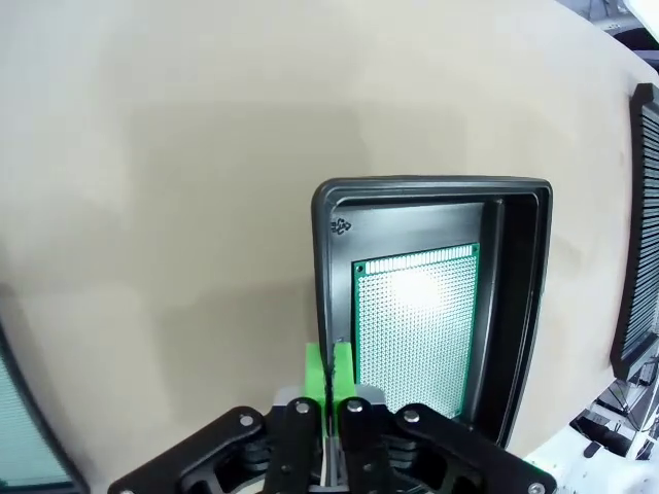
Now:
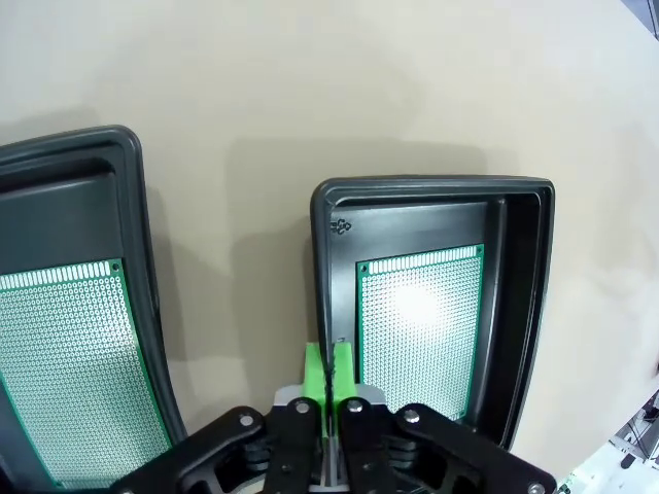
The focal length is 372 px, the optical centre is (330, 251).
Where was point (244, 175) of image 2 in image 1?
[58, 273]
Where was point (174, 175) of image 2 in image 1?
[18, 279]
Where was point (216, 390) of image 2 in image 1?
[80, 419]
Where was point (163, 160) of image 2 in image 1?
[9, 270]
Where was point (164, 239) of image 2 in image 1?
[22, 322]
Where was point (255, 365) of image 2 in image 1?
[100, 402]
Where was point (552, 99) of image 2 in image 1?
[372, 127]
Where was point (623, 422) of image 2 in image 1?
[567, 418]
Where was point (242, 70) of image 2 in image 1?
[42, 195]
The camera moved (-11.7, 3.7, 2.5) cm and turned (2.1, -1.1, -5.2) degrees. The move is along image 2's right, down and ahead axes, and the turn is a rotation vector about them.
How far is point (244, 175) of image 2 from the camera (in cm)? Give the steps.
Same point in image 1: (58, 273)
Lens distortion: too large to triangulate
Depth ≈ 15.0 cm
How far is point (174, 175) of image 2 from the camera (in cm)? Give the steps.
Same point in image 1: (18, 279)
Lens distortion: too large to triangulate
Depth ≈ 13.9 cm
